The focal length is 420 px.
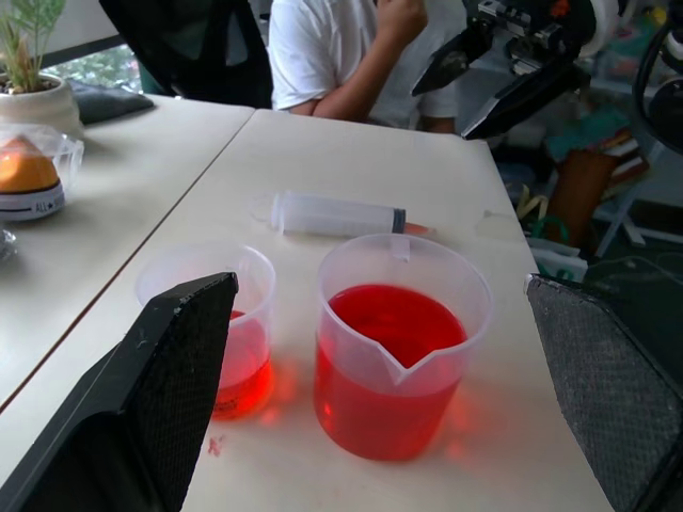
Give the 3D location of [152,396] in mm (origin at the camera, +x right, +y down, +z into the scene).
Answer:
(-28, 20, 61)

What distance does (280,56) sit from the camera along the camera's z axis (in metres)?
0.858

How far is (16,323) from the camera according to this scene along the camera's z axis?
0.980ft

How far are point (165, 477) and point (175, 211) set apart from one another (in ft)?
1.329

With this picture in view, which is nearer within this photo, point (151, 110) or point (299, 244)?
point (299, 244)

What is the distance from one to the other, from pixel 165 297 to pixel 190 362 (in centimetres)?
1.4

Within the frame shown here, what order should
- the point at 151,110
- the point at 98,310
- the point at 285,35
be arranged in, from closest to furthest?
1. the point at 98,310
2. the point at 151,110
3. the point at 285,35

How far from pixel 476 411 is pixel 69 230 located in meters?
0.384

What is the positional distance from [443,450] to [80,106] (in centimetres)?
61.9

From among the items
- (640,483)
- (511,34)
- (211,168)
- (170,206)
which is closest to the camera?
(640,483)

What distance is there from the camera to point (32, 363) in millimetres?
275

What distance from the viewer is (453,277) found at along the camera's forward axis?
0.250 metres

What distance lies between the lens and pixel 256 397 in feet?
0.860

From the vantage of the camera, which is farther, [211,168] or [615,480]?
[211,168]

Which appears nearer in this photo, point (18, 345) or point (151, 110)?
point (18, 345)

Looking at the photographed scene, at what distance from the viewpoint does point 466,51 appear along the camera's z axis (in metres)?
0.292

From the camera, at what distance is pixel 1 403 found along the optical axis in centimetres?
25.0

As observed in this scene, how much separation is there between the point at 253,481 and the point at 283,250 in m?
0.214

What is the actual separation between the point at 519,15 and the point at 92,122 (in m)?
0.563

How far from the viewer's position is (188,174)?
0.498 metres

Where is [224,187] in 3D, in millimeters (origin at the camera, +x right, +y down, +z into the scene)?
(-135, -82, 483)

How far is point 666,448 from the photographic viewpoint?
6.1 centimetres

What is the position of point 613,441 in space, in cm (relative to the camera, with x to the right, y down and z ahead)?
(4.6, 3.1, 7.1)
